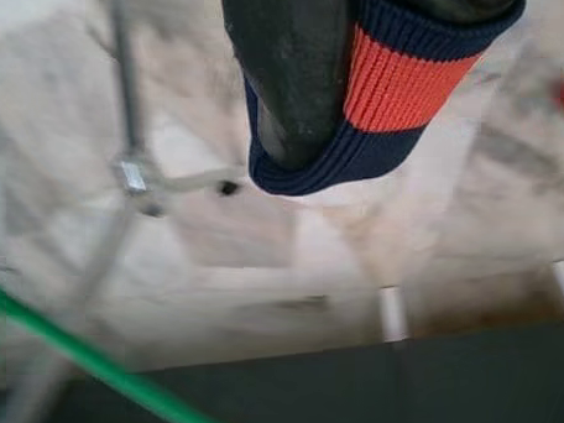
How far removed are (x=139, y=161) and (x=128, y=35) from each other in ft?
0.57

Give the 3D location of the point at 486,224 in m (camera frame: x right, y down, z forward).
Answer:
(0.419, 0.027, 0.975)

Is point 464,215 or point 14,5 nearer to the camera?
point 14,5

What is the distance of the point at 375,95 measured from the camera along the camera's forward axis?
63 mm

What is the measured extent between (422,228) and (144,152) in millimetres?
622

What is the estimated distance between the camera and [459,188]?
92.1cm

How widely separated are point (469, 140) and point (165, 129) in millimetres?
536

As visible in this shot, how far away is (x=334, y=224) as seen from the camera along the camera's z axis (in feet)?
3.25

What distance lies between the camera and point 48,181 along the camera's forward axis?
0.95 metres

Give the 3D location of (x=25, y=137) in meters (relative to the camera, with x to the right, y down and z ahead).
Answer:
(-0.446, -0.129, 0.892)

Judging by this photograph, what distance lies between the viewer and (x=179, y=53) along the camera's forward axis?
30.38 inches

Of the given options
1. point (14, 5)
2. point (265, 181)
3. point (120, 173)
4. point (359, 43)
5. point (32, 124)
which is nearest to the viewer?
point (359, 43)

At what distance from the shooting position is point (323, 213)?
975 millimetres

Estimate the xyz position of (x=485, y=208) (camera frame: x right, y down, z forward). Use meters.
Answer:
(0.405, -0.006, 0.950)

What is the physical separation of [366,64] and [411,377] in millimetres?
864

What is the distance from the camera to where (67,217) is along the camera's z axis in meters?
1.00

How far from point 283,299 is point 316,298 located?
0.07 metres

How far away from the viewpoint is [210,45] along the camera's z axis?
29.89 inches

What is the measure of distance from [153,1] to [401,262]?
27.34 inches

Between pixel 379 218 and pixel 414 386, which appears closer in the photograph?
pixel 414 386

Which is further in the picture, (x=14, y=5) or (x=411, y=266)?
(x=411, y=266)

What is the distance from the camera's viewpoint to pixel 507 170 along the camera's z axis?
890 millimetres

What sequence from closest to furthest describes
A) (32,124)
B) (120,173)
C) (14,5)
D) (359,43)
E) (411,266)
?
(359,43) → (120,173) → (14,5) → (32,124) → (411,266)
